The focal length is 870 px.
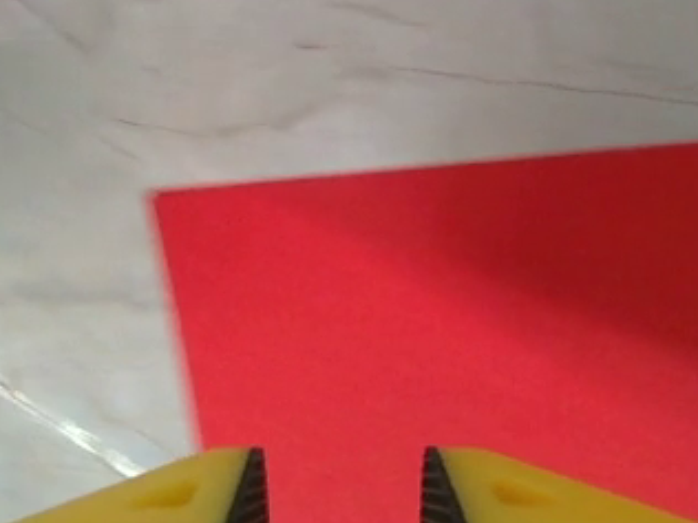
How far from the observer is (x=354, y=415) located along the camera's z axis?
0.445 feet

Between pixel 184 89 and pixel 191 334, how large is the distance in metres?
0.04

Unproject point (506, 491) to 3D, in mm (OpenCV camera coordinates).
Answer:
(14, 21, 82)

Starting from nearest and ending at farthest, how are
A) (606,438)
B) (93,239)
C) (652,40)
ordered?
(652,40)
(606,438)
(93,239)

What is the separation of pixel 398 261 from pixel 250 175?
0.03 meters

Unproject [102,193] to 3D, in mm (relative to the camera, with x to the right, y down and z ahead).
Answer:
(-40, -11, 138)

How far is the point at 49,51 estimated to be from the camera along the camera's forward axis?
133mm

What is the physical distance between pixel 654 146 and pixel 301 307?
2.20 inches

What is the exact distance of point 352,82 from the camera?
0.12 metres

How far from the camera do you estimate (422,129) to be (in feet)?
0.38

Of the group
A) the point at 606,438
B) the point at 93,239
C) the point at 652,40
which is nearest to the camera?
the point at 652,40

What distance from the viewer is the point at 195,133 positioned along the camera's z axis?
128 mm

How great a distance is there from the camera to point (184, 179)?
0.433 ft

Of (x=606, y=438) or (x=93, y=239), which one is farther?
(x=93, y=239)

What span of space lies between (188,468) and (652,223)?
0.208 feet

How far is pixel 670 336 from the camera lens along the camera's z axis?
0.11 m

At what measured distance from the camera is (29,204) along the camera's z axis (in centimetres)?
14.5

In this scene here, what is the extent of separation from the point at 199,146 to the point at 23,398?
64 millimetres

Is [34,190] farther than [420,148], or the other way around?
[34,190]

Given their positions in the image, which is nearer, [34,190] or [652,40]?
[652,40]

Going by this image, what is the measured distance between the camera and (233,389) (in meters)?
0.14

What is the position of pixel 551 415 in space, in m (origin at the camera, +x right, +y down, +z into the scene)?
(0.028, 0.021, 0.124)

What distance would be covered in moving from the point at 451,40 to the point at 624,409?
0.05 metres
